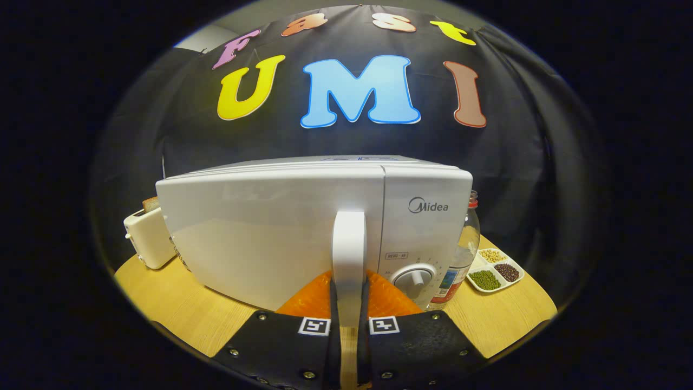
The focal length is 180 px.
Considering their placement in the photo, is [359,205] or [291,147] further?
[291,147]

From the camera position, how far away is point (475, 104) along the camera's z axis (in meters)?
0.38

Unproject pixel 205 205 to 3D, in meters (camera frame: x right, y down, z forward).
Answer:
(-0.136, 0.003, 0.124)

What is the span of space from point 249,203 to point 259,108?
0.55 m

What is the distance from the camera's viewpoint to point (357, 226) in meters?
0.11

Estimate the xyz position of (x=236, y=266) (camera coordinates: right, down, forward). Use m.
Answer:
(-0.124, 0.079, 0.149)

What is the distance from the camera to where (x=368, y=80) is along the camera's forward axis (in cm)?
40.6

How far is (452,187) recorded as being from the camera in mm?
109

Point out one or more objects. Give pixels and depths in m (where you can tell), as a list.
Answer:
- microwave (303, 227): 0.124 m
- toaster (146, 235)
- jar (465, 249): 0.165 m

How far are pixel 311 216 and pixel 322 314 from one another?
7.4 cm

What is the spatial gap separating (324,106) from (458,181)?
0.49 meters

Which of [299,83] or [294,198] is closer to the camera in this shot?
[294,198]

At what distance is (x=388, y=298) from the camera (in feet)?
0.30

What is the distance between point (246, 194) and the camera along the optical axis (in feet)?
0.38

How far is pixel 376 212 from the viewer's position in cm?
11.8

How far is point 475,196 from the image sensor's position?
15.4cm

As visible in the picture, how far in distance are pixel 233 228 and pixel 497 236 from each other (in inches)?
28.74

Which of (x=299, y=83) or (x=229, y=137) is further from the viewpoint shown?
(x=229, y=137)
